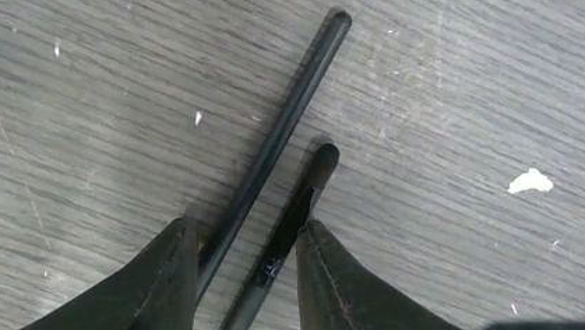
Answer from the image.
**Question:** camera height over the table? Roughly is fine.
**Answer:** It's 5 inches up.

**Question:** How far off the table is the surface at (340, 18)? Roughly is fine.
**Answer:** Its height is 0 inches.

